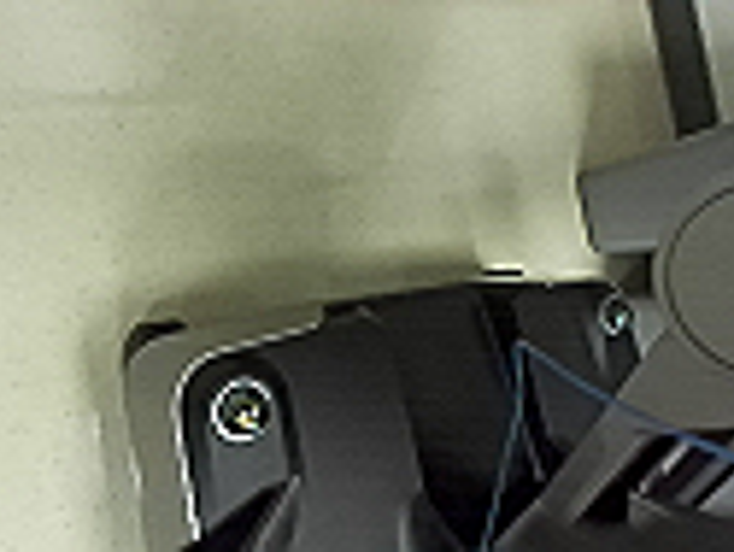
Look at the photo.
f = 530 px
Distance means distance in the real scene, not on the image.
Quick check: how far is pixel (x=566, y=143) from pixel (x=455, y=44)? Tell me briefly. approx 14.2in
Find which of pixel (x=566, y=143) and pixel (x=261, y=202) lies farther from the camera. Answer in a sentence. It's pixel (x=566, y=143).
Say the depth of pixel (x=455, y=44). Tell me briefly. Close to 41.3in.
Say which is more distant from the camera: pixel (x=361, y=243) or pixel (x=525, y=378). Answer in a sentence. My answer is pixel (x=361, y=243).
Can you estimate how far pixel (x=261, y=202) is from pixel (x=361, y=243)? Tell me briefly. Roughly 7.1in in a straight line.
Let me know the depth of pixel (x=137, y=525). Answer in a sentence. The depth is 26.5in.
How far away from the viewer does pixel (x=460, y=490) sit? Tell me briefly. Around 23.3in.
